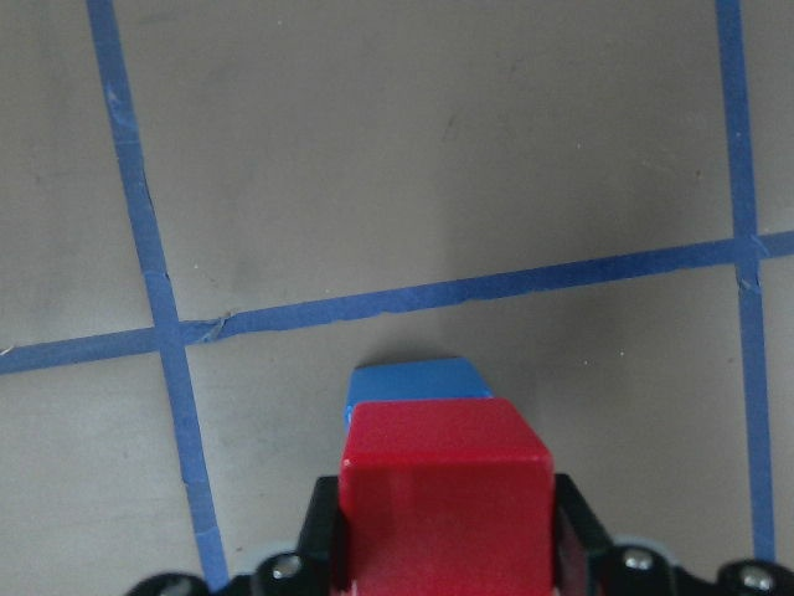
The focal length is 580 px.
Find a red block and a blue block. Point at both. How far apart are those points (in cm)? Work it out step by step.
Red block: pixel (448, 478), depth ≈ 13.6 cm
Blue block: pixel (450, 378), depth ≈ 21.1 cm
Difference across the image ≈ 1.5 cm
Depth difference = 21.1 - 13.6 = 7.5 cm
Total distance = √(difference across the image² + depth difference²) = √(1.5² + 7.5²) = 7.6 cm
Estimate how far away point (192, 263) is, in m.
0.229
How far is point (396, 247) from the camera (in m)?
0.231
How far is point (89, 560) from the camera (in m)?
0.243
